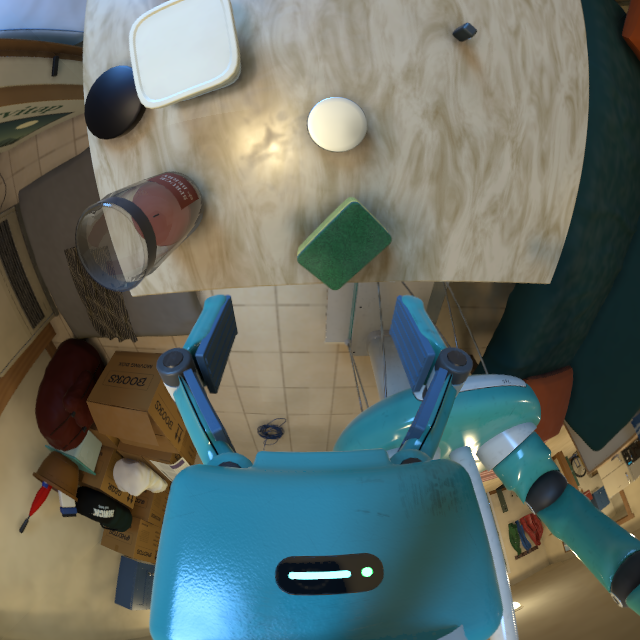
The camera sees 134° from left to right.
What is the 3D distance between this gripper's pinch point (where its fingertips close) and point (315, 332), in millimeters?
1235

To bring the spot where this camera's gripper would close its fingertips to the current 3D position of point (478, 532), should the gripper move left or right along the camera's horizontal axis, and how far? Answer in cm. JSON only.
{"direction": "right", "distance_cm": 3.5}

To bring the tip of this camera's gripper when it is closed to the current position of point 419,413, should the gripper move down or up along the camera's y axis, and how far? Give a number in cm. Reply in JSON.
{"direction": "down", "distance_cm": 3.0}

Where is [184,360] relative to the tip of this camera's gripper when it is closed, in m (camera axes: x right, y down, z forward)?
(-0.048, 0.015, -0.044)

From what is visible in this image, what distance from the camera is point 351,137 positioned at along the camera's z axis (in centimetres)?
23.2

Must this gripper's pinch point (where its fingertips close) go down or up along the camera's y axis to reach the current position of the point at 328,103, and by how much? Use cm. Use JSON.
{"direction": "up", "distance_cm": 21.2}

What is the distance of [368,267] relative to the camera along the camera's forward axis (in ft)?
1.122

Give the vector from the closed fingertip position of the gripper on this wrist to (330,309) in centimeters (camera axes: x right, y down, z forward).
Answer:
(4.5, -4.2, 96.1)

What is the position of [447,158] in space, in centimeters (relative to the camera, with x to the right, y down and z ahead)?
(14.8, -18.7, 25.4)

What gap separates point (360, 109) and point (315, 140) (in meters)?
0.057

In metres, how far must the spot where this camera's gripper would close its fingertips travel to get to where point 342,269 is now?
0.183

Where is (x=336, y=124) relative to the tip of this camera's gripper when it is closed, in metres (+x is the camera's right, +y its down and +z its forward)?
(0.019, -0.195, 0.087)

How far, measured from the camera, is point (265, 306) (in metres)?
1.263

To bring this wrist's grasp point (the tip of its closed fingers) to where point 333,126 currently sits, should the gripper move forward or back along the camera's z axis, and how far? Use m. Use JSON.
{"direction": "forward", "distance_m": 0.089}

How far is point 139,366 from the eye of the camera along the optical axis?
1.332 meters

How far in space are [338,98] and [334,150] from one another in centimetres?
5.7

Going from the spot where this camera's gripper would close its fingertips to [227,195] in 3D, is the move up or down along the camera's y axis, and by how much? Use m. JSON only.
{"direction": "up", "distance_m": 0.142}

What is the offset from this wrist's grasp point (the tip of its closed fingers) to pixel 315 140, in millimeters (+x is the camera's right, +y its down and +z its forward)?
(-2, -180, 97)

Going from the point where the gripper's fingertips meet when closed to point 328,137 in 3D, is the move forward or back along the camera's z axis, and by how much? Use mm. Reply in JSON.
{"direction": "forward", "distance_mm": 96}

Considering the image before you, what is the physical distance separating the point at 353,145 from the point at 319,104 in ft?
0.183
